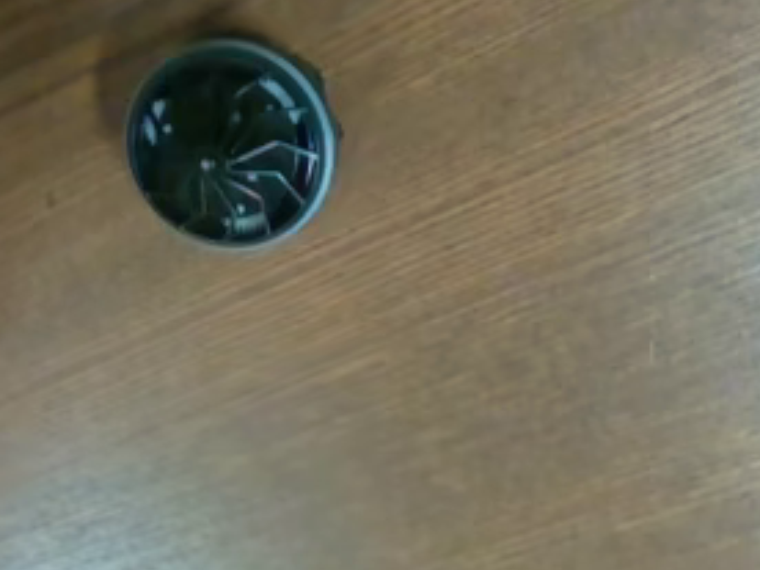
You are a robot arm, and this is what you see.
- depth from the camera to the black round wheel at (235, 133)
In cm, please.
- 21.6 cm
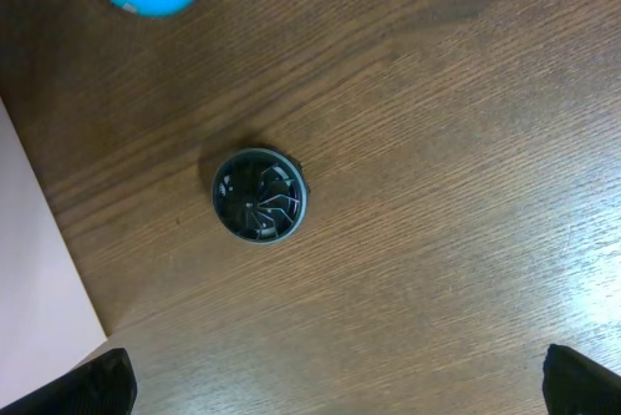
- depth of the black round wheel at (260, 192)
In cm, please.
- 21.6 cm
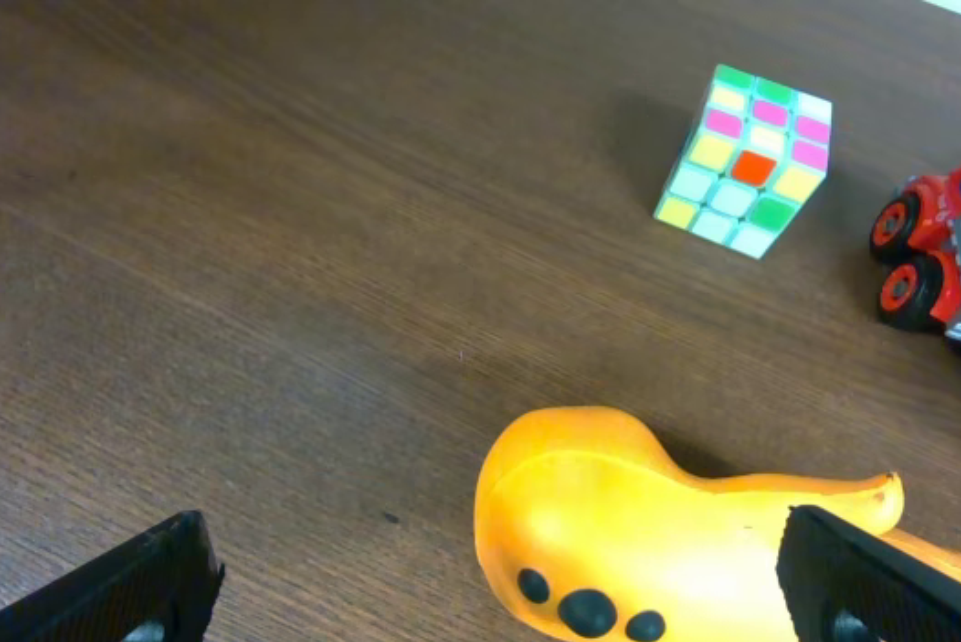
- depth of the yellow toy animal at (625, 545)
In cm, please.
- 14.8 cm
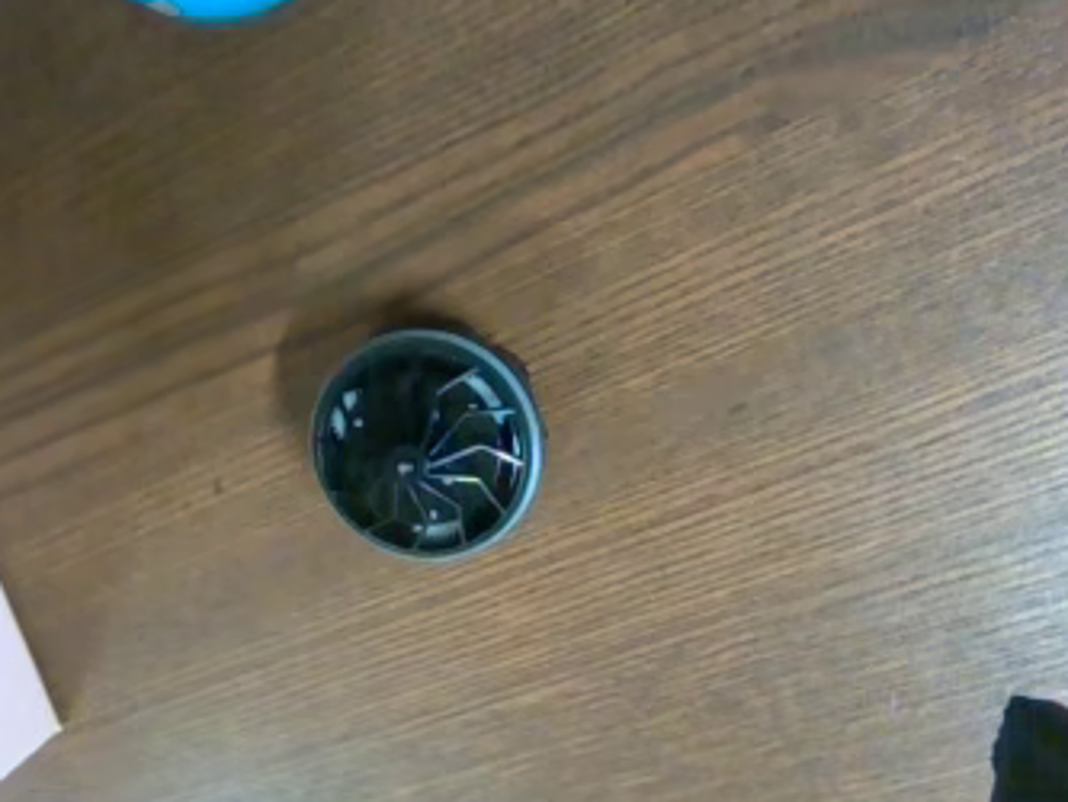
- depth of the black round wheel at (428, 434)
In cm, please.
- 22.9 cm
